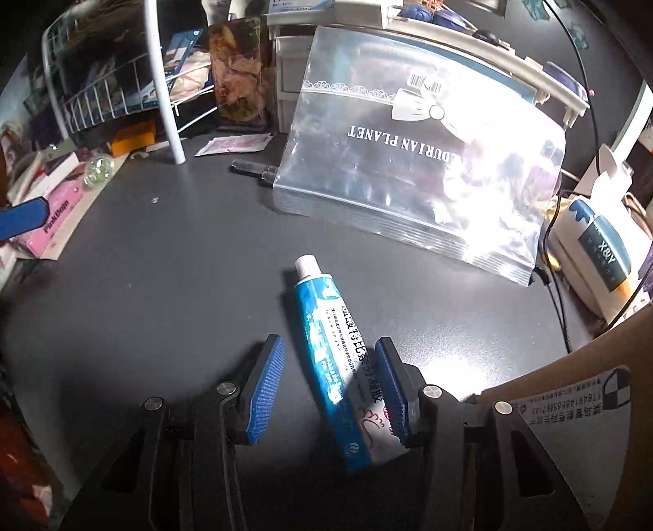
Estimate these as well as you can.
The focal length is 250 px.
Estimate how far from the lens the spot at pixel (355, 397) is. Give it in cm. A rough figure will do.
Roughly 11 centimetres.
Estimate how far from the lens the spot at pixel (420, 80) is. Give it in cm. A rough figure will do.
Roughly 14 centimetres.
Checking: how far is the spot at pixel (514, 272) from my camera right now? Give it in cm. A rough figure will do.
Roughly 16 centimetres.
